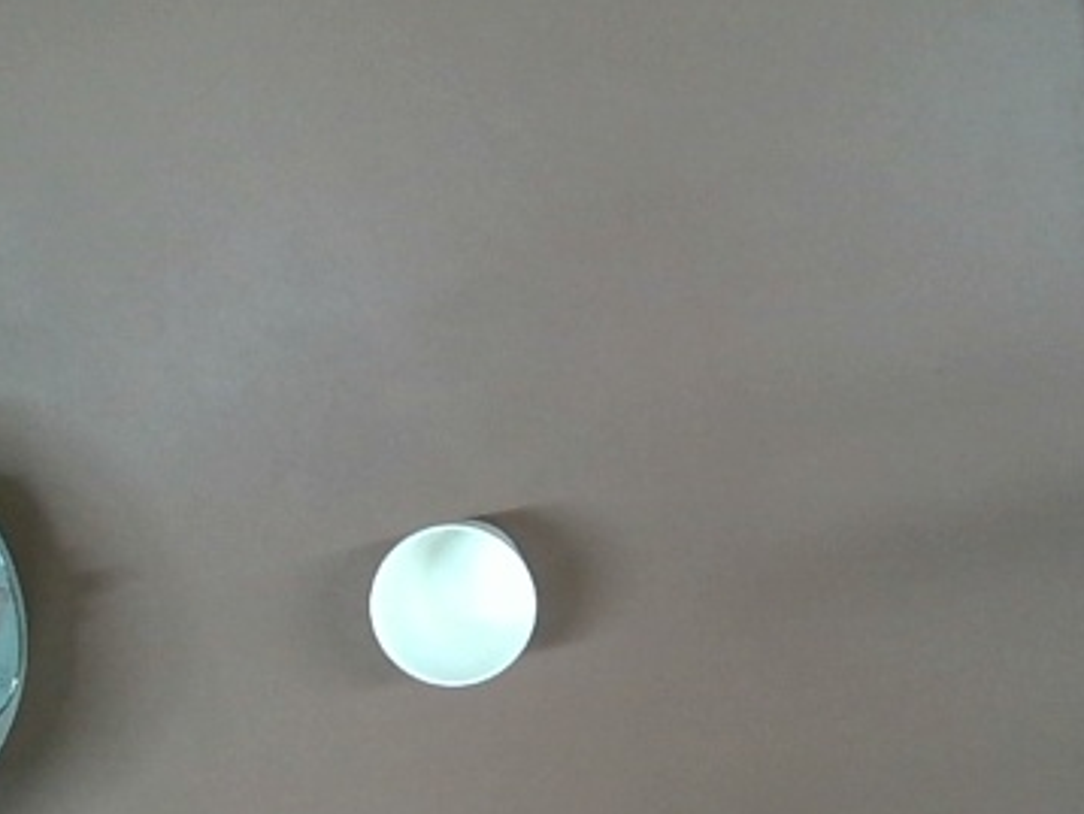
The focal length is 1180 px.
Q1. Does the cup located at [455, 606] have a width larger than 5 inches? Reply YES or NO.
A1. NO

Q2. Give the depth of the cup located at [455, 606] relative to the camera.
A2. 0.545 metres

